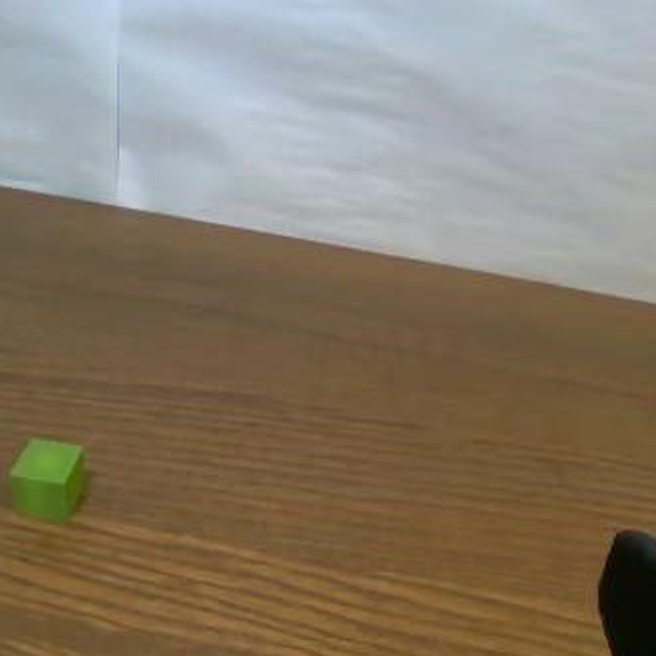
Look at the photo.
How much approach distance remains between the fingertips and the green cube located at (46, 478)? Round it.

17 centimeters

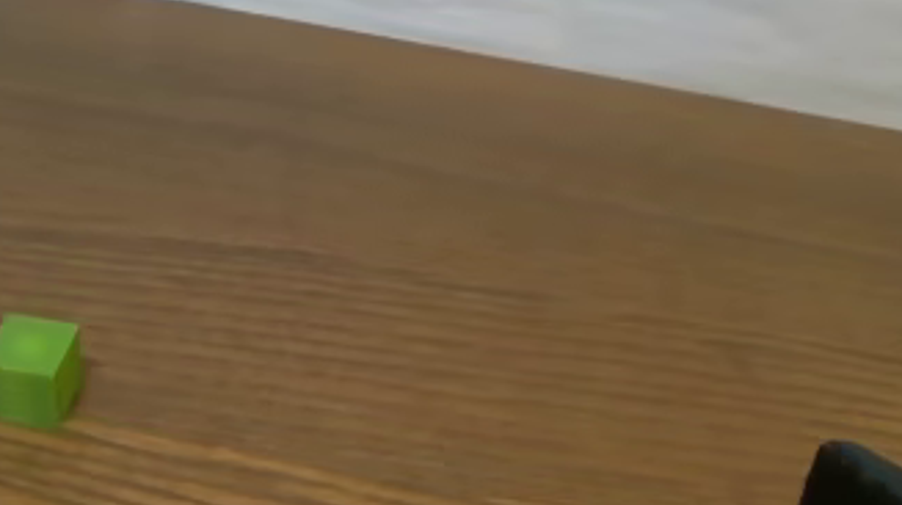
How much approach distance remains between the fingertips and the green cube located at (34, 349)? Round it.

18 centimeters

